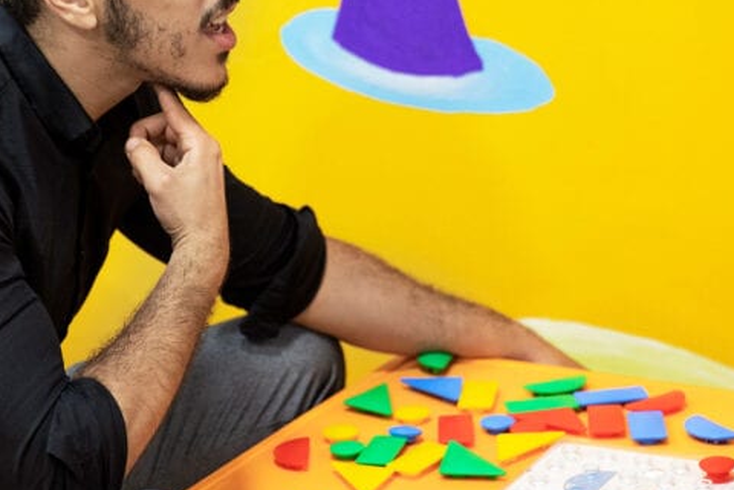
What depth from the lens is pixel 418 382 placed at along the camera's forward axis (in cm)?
192

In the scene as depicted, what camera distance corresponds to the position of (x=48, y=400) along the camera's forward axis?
147 cm

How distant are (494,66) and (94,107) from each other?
591 millimetres

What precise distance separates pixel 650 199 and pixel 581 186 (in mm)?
88

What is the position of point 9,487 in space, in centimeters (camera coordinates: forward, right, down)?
(147, -30, 20)

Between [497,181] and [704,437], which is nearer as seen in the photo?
[704,437]

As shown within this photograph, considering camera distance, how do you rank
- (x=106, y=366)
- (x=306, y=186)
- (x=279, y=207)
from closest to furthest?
(x=106, y=366) → (x=279, y=207) → (x=306, y=186)

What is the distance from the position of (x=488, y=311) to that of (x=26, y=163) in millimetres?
626

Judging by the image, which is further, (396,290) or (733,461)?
(396,290)

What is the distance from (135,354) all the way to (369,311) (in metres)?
0.45

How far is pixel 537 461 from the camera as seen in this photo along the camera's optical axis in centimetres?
172

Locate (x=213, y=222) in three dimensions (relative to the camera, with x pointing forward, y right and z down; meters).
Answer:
(1.68, -0.15, -0.02)

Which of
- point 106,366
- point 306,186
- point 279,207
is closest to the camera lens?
point 106,366

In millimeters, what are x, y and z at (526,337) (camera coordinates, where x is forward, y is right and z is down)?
(2026, 183, 106)

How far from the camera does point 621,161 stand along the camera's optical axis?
2.08m

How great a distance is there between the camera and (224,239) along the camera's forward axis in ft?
5.53

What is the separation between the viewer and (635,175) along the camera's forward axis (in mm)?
2080

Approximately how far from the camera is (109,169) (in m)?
1.77

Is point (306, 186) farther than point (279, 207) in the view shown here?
Yes

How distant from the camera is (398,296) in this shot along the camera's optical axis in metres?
2.00

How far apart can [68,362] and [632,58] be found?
1.01 metres

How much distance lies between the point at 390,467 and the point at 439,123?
0.61 m

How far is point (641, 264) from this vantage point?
2109mm
